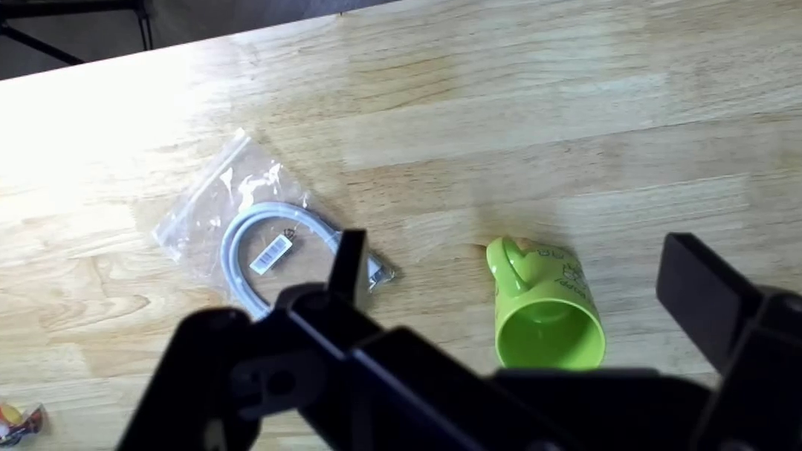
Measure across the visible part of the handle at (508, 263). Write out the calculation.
Physical size: about 4.9 cm
Endpoints: (497, 238), (521, 293)
Apparent size = sqrt((521 - 497)^2 + (293 - 238)^2) = 60 px
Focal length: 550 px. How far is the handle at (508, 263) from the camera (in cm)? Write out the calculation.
Depth = focal length * physical size / apparent size = 550 * 4.9 / 60 = 44.9 cm
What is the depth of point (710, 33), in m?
0.425
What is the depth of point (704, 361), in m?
0.527
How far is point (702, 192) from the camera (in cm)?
46.9
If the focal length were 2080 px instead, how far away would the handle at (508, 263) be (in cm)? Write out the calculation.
Depth = focal length * physical size / apparent size = 2080 * 4.9 / 60 = 169.9 cm
